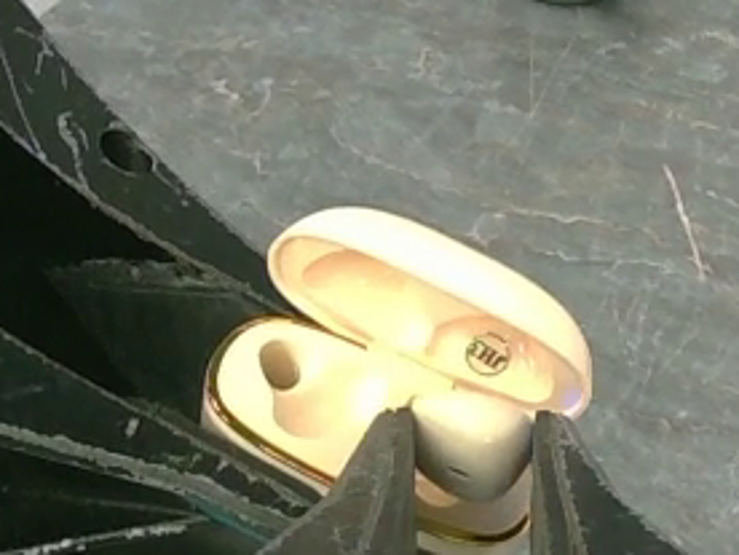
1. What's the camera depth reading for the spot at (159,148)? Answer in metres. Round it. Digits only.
0.56
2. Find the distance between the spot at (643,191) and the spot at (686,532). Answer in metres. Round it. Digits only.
0.17
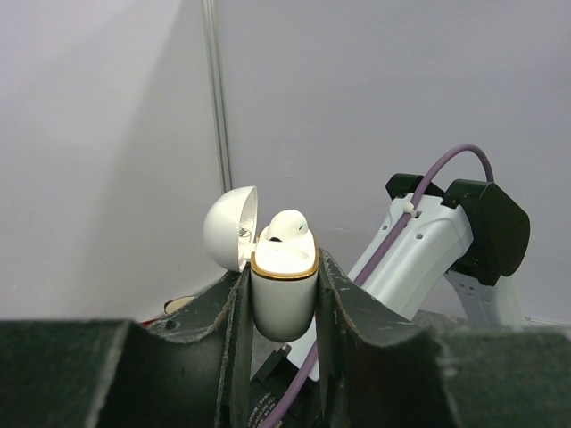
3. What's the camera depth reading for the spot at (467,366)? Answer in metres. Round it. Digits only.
0.03
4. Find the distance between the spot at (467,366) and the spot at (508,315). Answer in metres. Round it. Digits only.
0.44
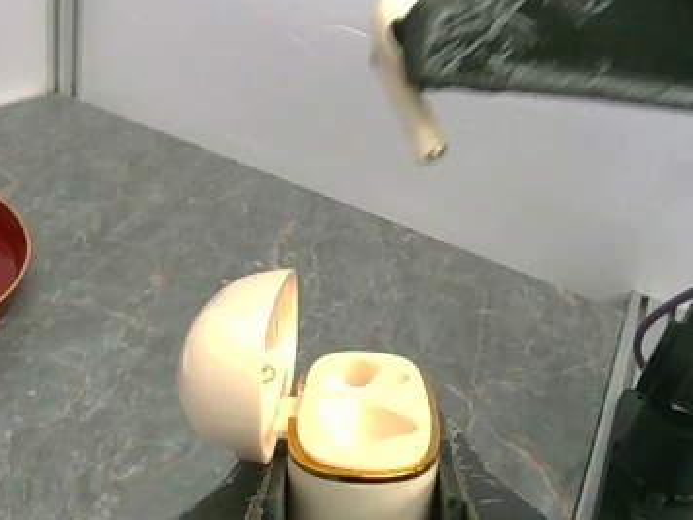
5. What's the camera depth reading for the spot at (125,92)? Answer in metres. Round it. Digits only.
0.95
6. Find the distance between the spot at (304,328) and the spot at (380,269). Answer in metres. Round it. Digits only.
0.14
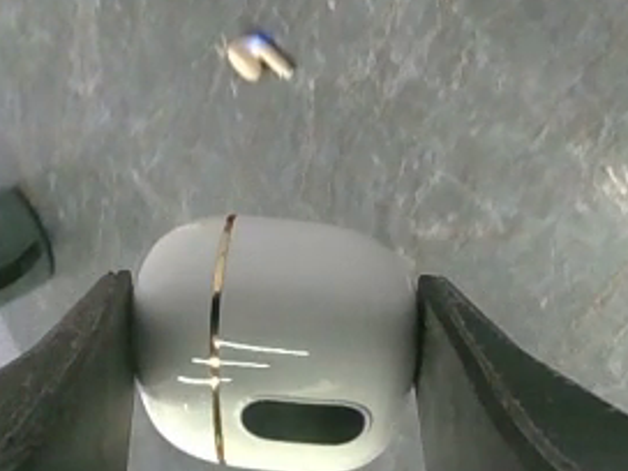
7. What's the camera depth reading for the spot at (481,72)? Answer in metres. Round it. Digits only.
0.29
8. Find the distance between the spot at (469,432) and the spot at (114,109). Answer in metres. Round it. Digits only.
0.44
